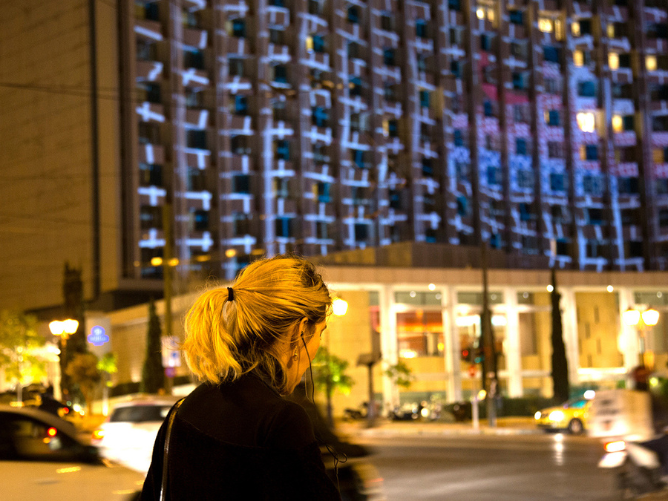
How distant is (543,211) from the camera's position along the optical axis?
243ft

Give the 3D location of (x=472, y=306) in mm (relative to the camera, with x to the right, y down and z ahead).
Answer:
(7942, 3194, 53330)

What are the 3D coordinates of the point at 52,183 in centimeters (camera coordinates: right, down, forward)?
(-1935, -459, 6469)

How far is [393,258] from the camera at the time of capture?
189 ft

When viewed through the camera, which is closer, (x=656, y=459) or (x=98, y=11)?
(x=656, y=459)

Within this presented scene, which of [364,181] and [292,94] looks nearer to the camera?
[292,94]

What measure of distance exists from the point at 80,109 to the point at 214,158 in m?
9.55

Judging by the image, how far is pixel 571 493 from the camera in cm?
1387

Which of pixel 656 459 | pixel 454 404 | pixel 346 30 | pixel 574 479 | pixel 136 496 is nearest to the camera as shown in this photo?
pixel 136 496

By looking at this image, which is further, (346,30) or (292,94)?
(346,30)

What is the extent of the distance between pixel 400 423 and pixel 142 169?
84.1 ft

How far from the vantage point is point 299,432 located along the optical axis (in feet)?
6.61

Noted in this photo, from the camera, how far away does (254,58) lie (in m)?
64.1

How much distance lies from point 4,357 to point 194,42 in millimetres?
23806

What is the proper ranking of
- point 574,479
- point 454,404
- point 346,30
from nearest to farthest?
point 574,479 → point 454,404 → point 346,30

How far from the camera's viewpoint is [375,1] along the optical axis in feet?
229

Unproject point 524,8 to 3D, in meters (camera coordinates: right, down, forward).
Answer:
(15.81, -20.10, 77.09)

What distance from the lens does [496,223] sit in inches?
2849

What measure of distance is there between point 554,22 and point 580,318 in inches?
1168

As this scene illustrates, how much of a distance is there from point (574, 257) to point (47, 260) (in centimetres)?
4067

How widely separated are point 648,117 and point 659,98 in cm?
267

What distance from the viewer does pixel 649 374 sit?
12.8 metres

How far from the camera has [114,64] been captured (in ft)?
199
